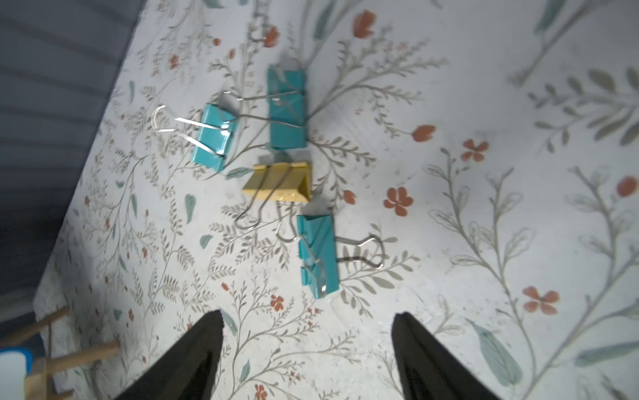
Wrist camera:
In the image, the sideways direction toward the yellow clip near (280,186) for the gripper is left.
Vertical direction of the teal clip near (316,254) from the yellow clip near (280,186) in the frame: down
